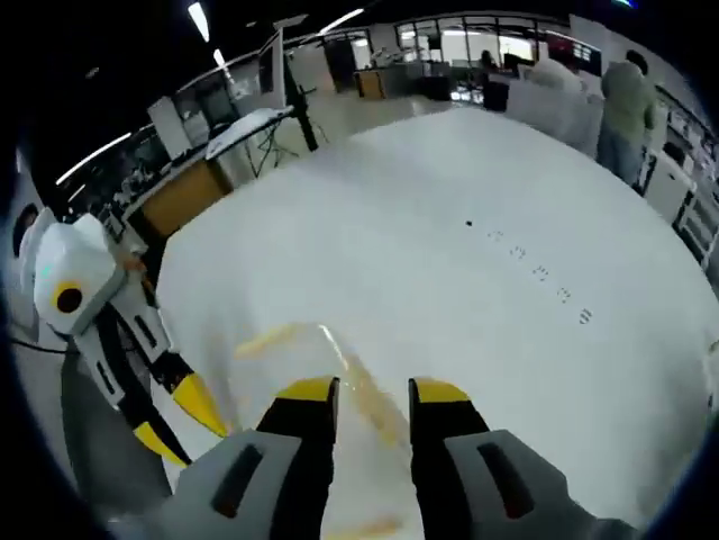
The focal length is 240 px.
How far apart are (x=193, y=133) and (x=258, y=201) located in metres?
4.25

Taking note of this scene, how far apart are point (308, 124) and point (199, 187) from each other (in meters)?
1.26

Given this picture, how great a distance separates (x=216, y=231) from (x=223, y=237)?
52 mm

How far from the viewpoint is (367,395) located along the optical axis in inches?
8.35

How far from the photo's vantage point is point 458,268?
284mm

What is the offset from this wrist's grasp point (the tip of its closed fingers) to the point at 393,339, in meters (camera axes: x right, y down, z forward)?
(0.015, 0.013, 0.116)

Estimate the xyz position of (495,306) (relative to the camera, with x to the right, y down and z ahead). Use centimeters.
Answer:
(14.5, 3.7, 24.3)

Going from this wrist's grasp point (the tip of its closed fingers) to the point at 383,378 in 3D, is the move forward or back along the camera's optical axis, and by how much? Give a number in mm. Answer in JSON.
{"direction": "forward", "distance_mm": 93}

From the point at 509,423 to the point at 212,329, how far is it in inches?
15.37

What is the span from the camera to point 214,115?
10.653ft

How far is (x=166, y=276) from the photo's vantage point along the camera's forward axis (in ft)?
1.30

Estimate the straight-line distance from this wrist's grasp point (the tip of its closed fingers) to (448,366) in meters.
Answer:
0.12

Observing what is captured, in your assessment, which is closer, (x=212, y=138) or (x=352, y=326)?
(x=352, y=326)

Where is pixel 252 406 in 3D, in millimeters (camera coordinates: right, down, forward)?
(-133, 150, 216)

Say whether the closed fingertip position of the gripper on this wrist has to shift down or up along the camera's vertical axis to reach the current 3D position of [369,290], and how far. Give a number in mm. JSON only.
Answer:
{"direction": "up", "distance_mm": 35}

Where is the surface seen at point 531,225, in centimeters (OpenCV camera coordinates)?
(25.8, -7.7, 30.8)

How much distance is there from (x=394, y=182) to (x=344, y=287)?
24.5cm

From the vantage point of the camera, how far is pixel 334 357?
0.796 feet

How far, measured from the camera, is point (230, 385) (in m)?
0.23

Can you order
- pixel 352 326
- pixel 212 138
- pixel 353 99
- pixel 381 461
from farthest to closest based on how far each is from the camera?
pixel 353 99 > pixel 212 138 > pixel 352 326 > pixel 381 461

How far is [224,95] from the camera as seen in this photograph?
341.8 cm

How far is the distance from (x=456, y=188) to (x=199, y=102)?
5.14 m

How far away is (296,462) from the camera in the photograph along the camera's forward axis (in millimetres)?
48

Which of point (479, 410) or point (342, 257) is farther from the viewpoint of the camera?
point (342, 257)

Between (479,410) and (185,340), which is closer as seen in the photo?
(479,410)

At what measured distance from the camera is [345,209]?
0.40m

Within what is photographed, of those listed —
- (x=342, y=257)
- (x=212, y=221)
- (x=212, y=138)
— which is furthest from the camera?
(x=212, y=138)
